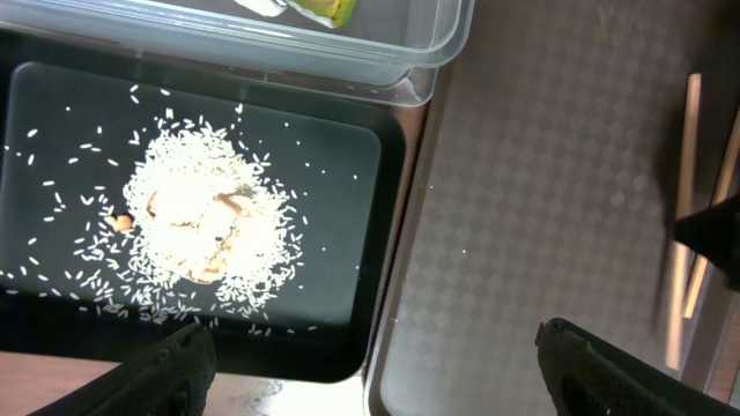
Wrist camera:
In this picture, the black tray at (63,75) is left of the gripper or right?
left

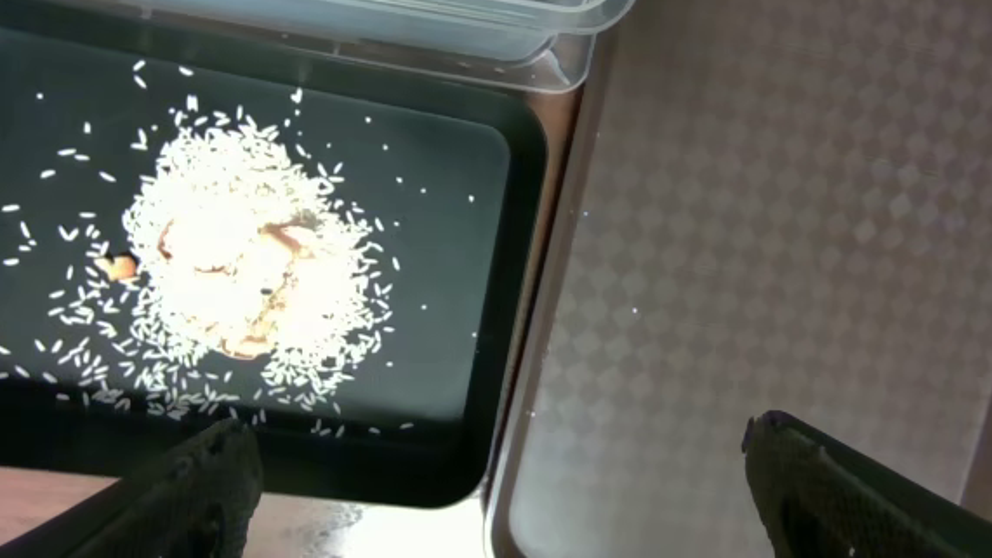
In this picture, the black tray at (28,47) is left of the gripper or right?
left

